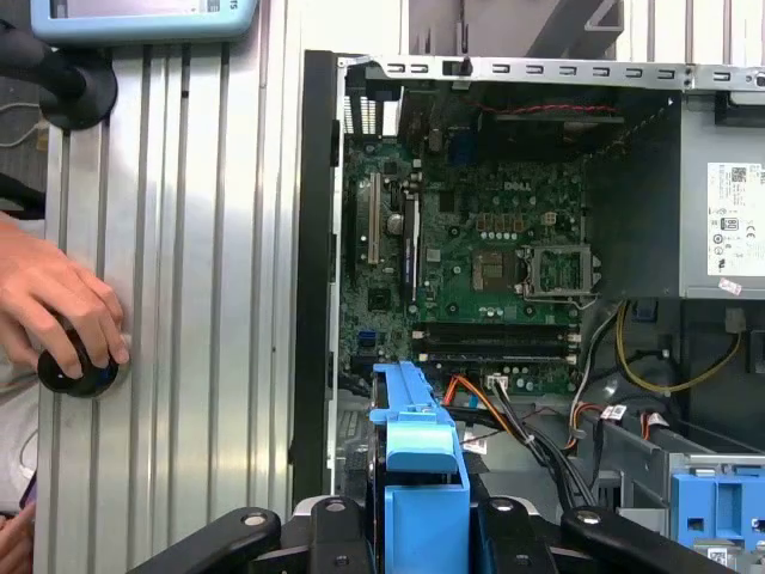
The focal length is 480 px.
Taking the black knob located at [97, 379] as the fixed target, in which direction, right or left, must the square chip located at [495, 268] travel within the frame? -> left
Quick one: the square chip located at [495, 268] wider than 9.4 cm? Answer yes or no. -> no
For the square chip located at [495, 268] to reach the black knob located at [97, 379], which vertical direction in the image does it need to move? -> down
